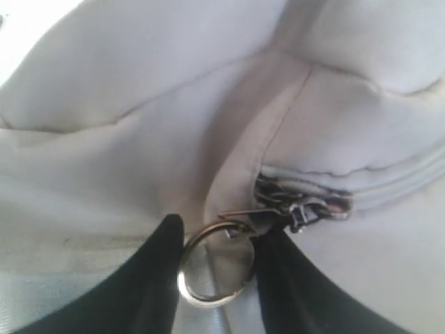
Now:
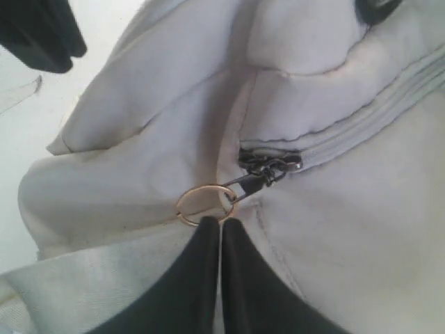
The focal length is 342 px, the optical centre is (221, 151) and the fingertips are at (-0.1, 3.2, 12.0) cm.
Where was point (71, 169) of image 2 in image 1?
[4, 152]
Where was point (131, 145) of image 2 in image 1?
[97, 138]
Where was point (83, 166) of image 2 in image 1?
[21, 152]
